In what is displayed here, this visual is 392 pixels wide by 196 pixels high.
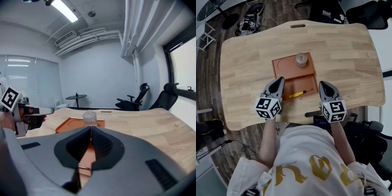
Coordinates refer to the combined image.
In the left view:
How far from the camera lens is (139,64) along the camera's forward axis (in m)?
1.339

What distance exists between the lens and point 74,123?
1.017ft

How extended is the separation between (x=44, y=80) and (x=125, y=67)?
3.013 meters

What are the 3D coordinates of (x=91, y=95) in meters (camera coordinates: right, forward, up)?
(-0.270, 2.334, 0.117)

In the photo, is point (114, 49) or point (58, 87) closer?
point (114, 49)

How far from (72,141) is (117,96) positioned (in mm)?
2186

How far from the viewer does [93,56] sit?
197.2 cm

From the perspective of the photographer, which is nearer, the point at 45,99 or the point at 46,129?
the point at 46,129

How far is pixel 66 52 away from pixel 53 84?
60.20 inches

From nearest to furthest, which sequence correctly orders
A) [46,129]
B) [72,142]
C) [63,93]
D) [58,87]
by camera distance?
[72,142], [46,129], [58,87], [63,93]

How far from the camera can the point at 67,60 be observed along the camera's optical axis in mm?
2212

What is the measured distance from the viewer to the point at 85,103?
2.477 m

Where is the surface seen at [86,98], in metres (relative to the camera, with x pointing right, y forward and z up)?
(-0.477, 2.417, -0.041)

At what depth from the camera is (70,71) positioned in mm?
2289

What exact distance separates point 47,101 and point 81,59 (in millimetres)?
2196

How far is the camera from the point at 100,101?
2.313 meters

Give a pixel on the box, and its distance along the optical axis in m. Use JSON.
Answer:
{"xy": [67, 124], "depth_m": 0.298}

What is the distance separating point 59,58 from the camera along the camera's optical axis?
2.091m
